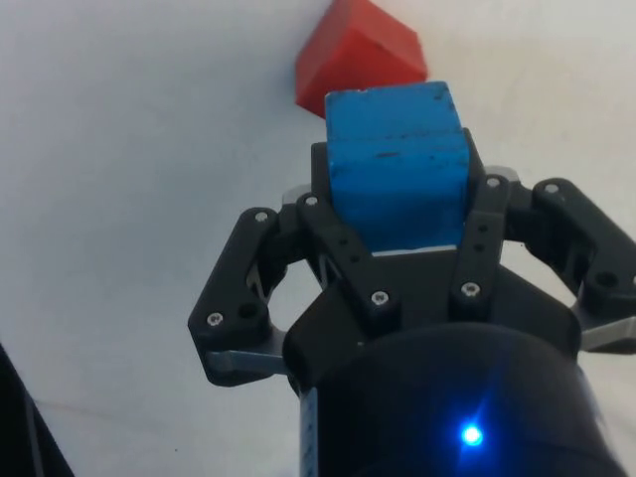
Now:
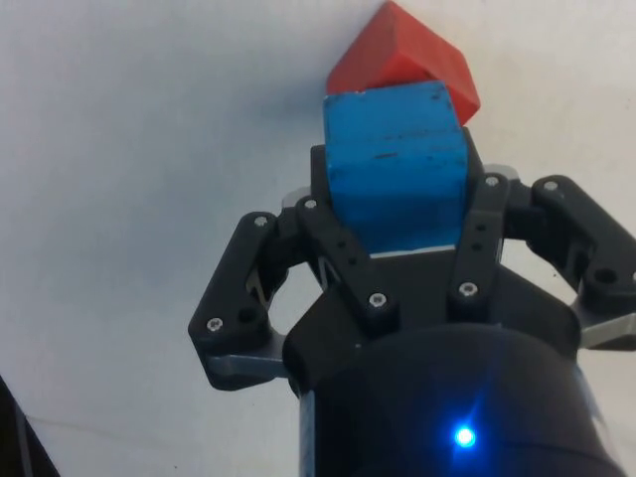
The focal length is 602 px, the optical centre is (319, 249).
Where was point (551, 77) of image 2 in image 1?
[500, 53]
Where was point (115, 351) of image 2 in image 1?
[116, 330]
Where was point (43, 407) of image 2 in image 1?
[48, 390]
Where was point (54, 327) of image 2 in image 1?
[58, 307]
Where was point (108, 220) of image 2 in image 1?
[106, 199]
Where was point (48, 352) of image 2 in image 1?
[52, 332]
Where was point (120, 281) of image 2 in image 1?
[118, 260]
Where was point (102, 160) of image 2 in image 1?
[99, 141]
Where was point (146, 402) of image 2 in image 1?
[146, 383]
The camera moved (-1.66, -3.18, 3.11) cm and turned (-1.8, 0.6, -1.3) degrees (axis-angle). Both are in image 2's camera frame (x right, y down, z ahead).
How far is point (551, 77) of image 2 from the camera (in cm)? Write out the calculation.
Match in image 1: (500, 53)
Lens distortion: small
With the camera's turn undone = (500, 53) rotated by (1.8, -0.6, 1.3) degrees = (500, 37)
Shift in x = 500 - 551 = -51 px
Pixels from centre = 500 - 319 = 181 px
Depth = (focal length × move right - pixels from centre × move ahead) / shift = (602 × (-1.66) - 181 × 3.11) / (-51) = (-999.32 - 562.91) / (-51) = -1562.23 / (-51) = 30.6 cm
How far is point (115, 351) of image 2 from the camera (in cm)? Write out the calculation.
Match in image 1: (116, 330)
Lens distortion: small
With the camera's turn undone = (116, 330) rotated by (1.8, -0.6, 1.3) degrees = (108, 306)
Shift in y = 306 - 351 = -45 px
Pixels from centre = 306 - 249 = 57 px
Depth = (focal length × move down - pixels from centre × move ahead) / shift = (602 × (-3.18) - 57 × 3.11) / (-45) = (-1914.36 - 177.27) / (-45) = -2091.63 / (-45) = 46.5 cm
